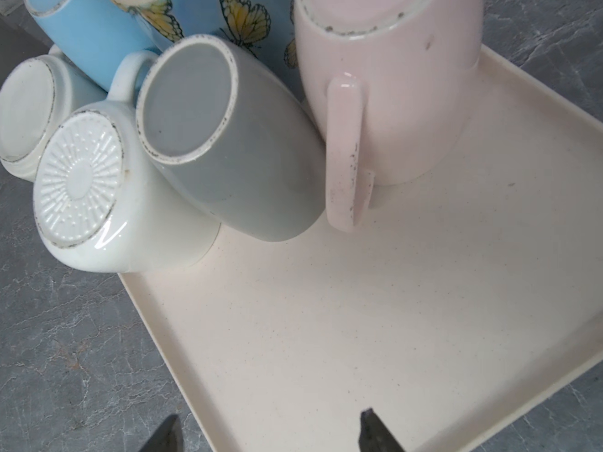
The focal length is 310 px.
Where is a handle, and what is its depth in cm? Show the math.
Location: (348, 182)
Edge pixels: (349, 77), (349, 231)
Size in the image = 231 - 77 = 154 px
True size ≈ 7.1 cm
Depth = focal length * true size / size in the image = 310 * 7.1 / 154 = 14.3 cm
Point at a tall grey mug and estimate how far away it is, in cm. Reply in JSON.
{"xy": [230, 137], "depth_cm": 12.0}
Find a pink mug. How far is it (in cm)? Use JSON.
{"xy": [388, 49], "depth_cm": 9.9}
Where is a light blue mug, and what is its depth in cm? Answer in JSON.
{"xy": [96, 34], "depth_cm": 17.5}
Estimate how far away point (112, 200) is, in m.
0.157
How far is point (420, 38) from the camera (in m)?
0.098
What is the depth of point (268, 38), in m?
0.163
